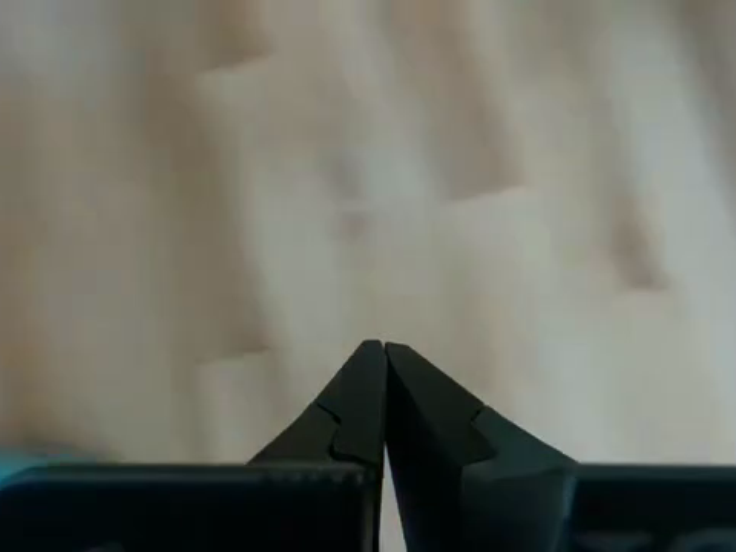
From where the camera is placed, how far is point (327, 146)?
24.6 centimetres

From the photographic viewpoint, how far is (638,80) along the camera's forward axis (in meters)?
0.235

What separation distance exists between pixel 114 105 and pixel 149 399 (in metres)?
0.156

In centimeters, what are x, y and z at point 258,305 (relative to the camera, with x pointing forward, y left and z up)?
(24.5, 5.5, -1.5)

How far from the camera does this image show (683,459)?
226mm

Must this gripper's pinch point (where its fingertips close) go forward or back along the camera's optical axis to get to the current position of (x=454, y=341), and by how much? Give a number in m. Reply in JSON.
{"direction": "forward", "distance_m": 0.127}

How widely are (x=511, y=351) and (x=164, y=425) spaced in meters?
0.175

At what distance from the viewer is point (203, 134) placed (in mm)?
252

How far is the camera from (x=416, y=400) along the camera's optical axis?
7.7 centimetres

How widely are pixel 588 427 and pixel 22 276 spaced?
0.970 ft

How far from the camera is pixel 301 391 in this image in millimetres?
241

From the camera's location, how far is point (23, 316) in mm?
255

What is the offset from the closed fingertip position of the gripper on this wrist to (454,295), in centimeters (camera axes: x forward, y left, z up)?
(12.8, -3.6, 1.1)

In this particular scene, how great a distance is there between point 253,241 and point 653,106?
19.9 centimetres

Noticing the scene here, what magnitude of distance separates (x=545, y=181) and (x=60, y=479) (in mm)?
235

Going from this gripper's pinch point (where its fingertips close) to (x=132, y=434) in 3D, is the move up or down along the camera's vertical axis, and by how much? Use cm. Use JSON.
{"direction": "down", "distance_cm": 6.1}

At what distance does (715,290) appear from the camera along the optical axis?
0.228m

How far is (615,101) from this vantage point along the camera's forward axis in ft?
0.773

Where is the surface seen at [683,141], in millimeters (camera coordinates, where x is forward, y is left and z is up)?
(232, -144, 61)

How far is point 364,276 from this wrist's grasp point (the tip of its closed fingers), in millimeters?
134

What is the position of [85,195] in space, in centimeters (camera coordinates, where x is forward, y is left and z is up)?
(25.6, 15.0, 4.3)

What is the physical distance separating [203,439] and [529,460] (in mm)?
219
